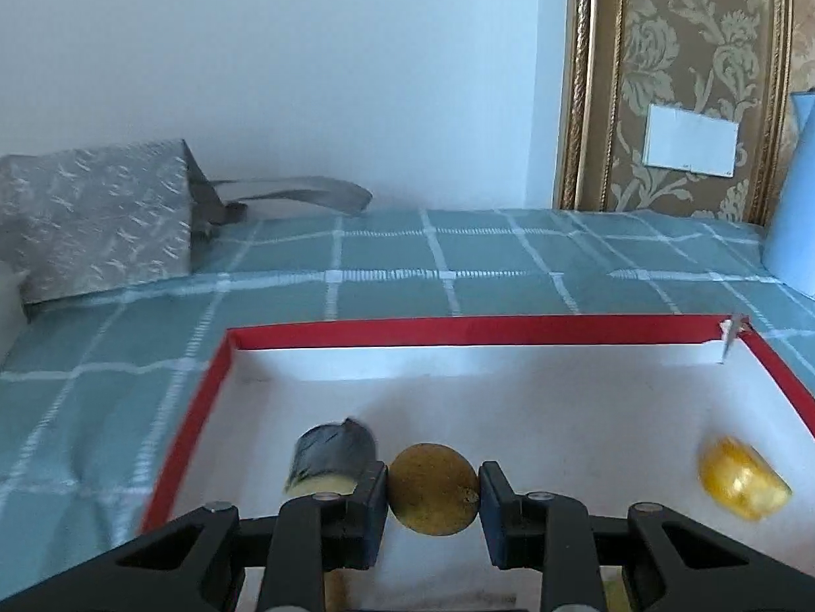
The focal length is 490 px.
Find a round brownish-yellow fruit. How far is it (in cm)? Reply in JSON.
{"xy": [431, 486], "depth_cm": 13.6}
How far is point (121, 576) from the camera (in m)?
0.061
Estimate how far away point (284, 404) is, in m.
0.256
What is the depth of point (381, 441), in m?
0.236
